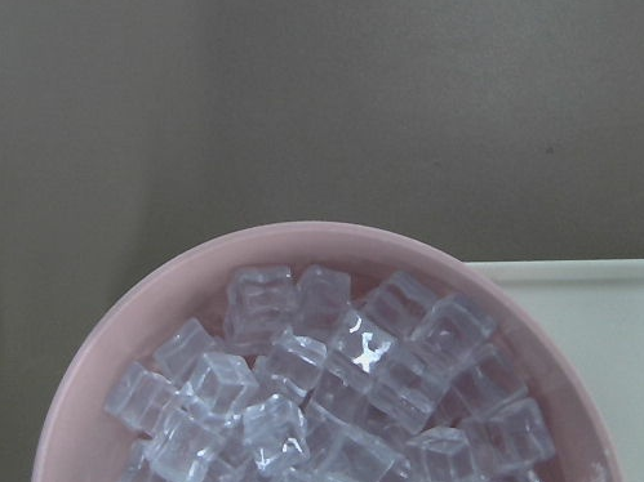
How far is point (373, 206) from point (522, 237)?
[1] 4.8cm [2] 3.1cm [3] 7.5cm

[3]

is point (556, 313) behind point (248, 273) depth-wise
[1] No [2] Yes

[2]

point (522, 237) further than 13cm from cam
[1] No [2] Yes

[2]

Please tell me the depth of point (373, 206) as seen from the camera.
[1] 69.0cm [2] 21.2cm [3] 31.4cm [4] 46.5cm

[3]

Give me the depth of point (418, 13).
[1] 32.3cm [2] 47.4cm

[1]

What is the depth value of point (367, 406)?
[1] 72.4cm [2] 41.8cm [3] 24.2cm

[3]

